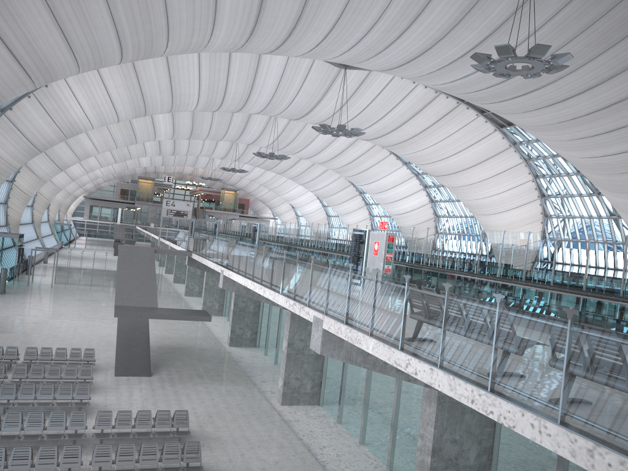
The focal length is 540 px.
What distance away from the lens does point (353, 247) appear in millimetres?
17637

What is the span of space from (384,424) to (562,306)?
7499 mm

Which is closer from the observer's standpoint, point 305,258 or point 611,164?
point 305,258

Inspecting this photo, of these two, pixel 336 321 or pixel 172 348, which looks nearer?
pixel 336 321

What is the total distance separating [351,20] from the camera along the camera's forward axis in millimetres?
26262

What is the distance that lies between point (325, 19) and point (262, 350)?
17.3 metres

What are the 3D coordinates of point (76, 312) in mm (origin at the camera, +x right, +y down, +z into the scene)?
(-15192, 4933, 34859)

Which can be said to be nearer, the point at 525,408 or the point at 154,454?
the point at 525,408

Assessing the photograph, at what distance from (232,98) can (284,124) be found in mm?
17480

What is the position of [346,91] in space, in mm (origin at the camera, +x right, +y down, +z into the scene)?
(2560, -11483, 43240)

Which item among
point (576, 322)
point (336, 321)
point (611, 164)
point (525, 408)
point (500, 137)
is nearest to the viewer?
point (576, 322)

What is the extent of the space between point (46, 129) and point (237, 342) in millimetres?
21678

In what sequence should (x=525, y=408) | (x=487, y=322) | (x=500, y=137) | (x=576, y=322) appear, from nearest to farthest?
(x=576, y=322) → (x=525, y=408) → (x=487, y=322) → (x=500, y=137)

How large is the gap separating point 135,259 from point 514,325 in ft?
74.4

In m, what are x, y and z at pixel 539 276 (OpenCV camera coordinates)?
(5.69, 1.03, 13.70)

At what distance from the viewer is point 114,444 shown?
1539 cm

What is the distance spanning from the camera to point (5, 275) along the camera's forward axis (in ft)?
128

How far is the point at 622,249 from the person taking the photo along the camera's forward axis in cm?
1158

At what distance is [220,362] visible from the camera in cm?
2604

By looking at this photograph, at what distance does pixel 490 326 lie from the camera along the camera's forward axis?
19.4 feet

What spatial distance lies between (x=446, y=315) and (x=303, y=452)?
11230mm

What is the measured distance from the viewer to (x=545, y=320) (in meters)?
5.18

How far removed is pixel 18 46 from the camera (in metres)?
21.4
